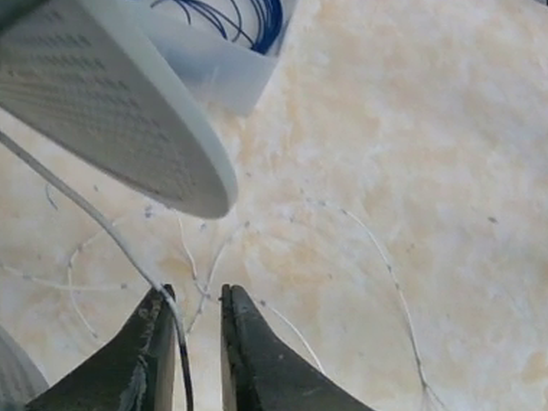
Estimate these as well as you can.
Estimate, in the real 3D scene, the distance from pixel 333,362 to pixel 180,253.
109 millimeters

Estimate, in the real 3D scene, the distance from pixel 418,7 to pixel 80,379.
544 millimeters

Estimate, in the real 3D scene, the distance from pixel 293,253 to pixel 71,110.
280 millimeters

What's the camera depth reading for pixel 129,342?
102 millimeters

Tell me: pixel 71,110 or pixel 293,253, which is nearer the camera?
Pixel 71,110

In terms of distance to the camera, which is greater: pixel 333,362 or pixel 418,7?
Pixel 418,7

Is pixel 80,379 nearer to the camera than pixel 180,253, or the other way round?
Pixel 80,379

